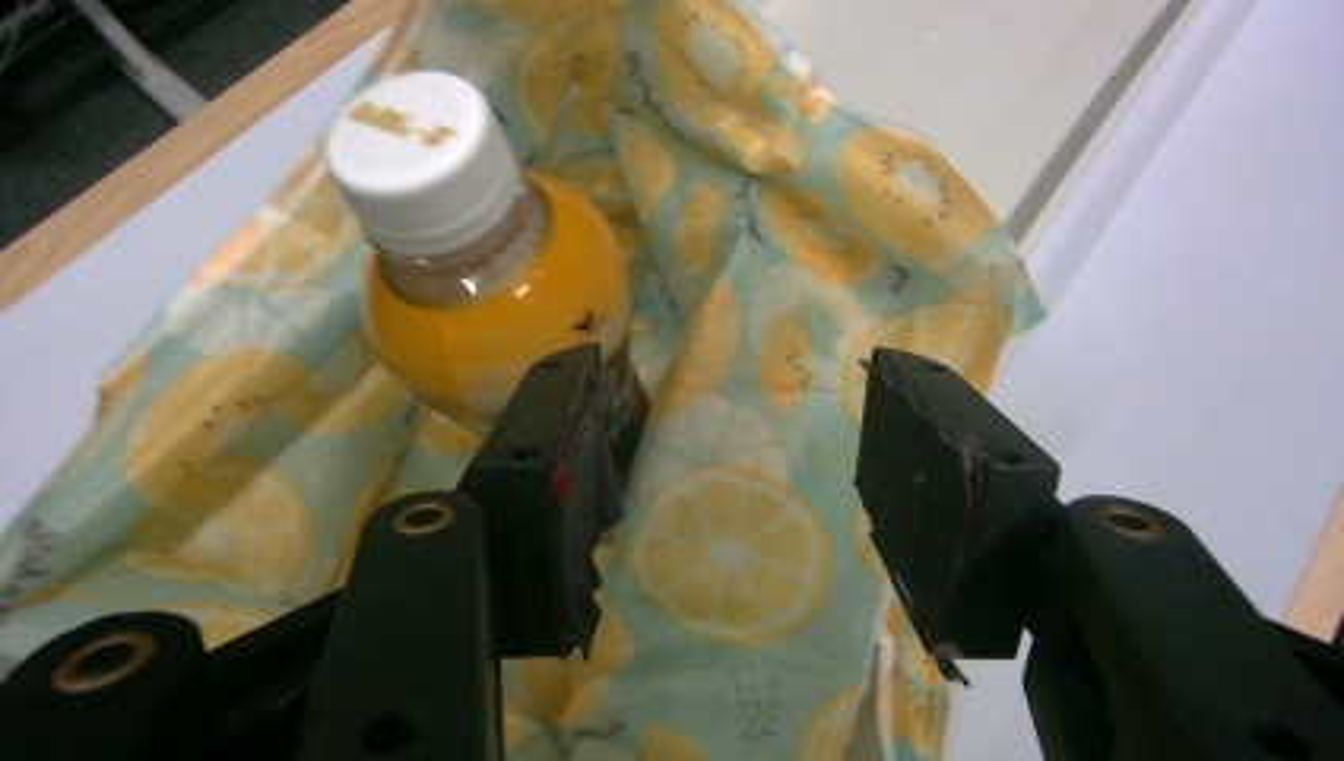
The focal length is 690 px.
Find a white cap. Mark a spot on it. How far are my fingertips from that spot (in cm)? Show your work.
Where the fingertips would meet: at (730, 426), depth ≈ 11.4 cm
White cap: at (426, 147), depth ≈ 11.4 cm
Ahead = object depth - fingertip depth = 11.4 - 11.4 = 0.0 cm
Right of the fingertips ≈ -5.0 cm
Down from the fingertips ≈ -4.6 cm
Total distance = √(ahead² + right² + down²) = √(0.0² + (-5.0)² + (-4.6)²) = 6.8 cm
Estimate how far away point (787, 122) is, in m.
0.21
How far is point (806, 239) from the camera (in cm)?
21.8
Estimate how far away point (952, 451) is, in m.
0.08
